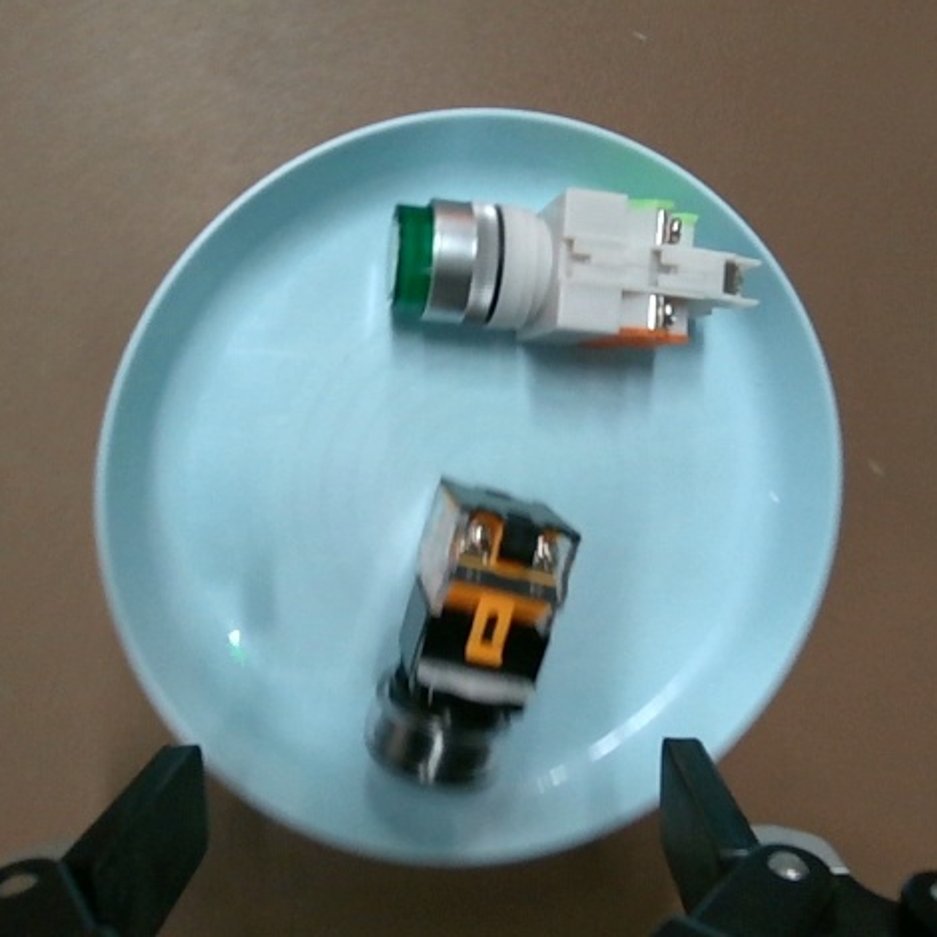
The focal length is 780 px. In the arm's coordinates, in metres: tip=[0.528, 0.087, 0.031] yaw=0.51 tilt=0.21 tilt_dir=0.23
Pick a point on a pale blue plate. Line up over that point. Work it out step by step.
Pale blue plate: at (262, 481)
Where the gripper would land: (432, 734)
Error right in the picture ≈ -0.037 m
Error up in the picture ≈ 0.055 m
Picture right, in the arm's axes = (cos(yaw), sin(yaw)) = (cos(0.51), sin(0.51)) = (0.873, 0.488)
Picture up, in the arm's axes = (-sin(yaw), cos(yaw)) = (-0.488, 0.873)
Move = error right · picture right + error up · picture up = -0.037 · (0.873, 0.488) + 0.055 · (-0.488, 0.873) = (-0.059, 0.030) m
Target = tip + move = (0.528, 0.087) + (-0.059, 0.030) = (0.469, 0.117) m
Distance to move = √((-0.059)² + 0.030²) = 0.066 m
Lined up before the move (within 0.02 m)? 0.066 ≥ 0.02, so no
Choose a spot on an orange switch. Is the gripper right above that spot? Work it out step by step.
Orange switch: at (485, 619)
Where the gripper would land: (432, 734)
Error right in the picture ≈ 0.012 m
Error up in the picture ≈ 0.027 m
Picture right, in the arm's axes = (cos(yaw), sin(yaw)) = (cos(0.51), sin(0.51)) = (0.873, 0.488)
Picture up, in the arm's axes = (-sin(yaw), cos(yaw)) = (-0.488, 0.873)
Move = error right · picture right + error up · picture up = 0.012 · (0.873, 0.488) + 0.027 · (-0.488, 0.873) = (-0.003, 0.029) m
Target = tip + move = (0.528, 0.087) + (-0.003, 0.029) = (0.525, 0.116) m
Distance to move = √((-0.003)² + 0.029²) = 0.029 m
Lined up (within 0.02 m)? 0.029 ≥ 0.02, so no
